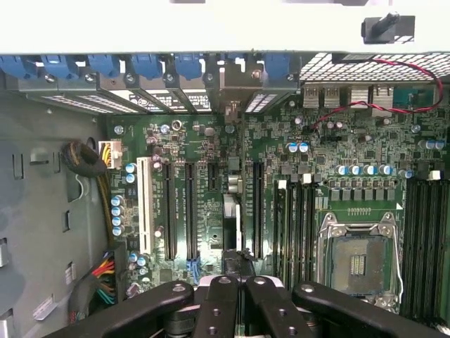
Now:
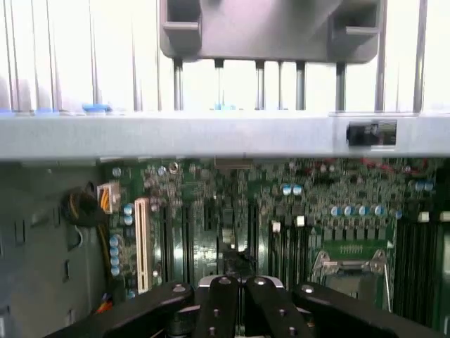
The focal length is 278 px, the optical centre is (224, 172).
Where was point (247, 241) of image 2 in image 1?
[252, 201]
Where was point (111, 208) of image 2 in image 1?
[113, 164]
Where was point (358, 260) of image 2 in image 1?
[367, 223]
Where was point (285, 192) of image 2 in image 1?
[291, 150]
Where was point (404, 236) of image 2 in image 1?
[414, 196]
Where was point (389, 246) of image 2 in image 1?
[398, 208]
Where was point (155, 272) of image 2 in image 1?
[157, 233]
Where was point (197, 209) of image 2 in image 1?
[200, 169]
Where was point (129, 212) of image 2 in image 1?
[131, 170]
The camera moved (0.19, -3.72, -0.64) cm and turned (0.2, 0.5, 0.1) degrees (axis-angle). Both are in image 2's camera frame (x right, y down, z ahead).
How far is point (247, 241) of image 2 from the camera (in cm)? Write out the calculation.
Match in image 1: (252, 201)
Lens distortion: small
Corrected for the turn = (252, 201) rotated by (-0.2, -0.5, -0.1) degrees = (250, 202)
Shift in y = 202 - 241 = -39 px
Pixels from centre = 202 - 172 = 30 px
Depth = (focal length · move down - pixels from centre · move ahead) / shift = (278 · (-3.72) - 30 · (-0.64)) / (-39) = (-1034.16 - (-19.2)) / (-39) = -1014.96 / (-39) = 26.0 cm
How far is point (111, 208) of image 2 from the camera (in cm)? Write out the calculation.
Match in image 1: (113, 164)
Lens distortion: small
Corrected for the turn = (113, 164) rotated by (-0.2, -0.5, -0.1) degrees = (110, 165)
Shift in y = 165 - 208 = -43 px
Pixels from centre = 165 - 172 = -7 px
Depth = (focal length · move down - pixels from centre · move ahead) / shift = (278 · (-3.72) - (-7) · (-0.64)) / (-43) = (-1034.16 - 4.48) / (-43) = -1038.64 / (-43) = 24.2 cm
